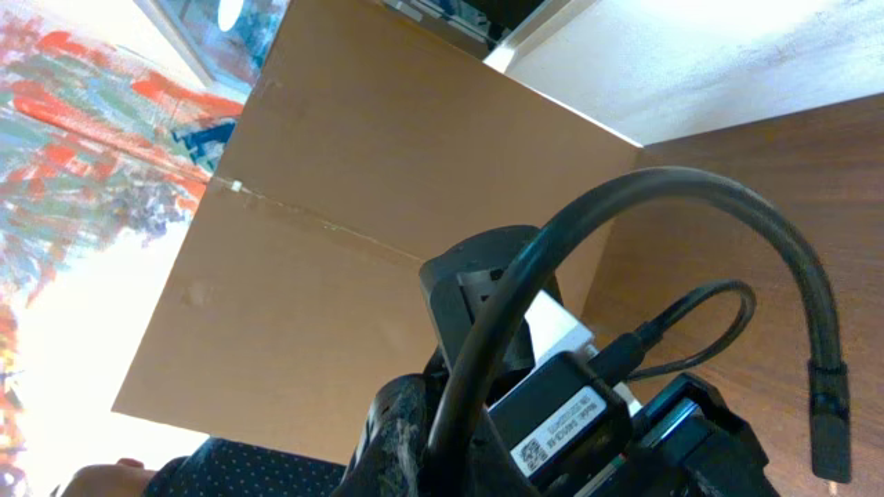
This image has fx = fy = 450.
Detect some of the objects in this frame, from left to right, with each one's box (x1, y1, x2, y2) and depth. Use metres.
colorful abstract painting: [0, 3, 242, 496], 2.271 m
brown cardboard sheet: [115, 0, 637, 461], 0.817 m

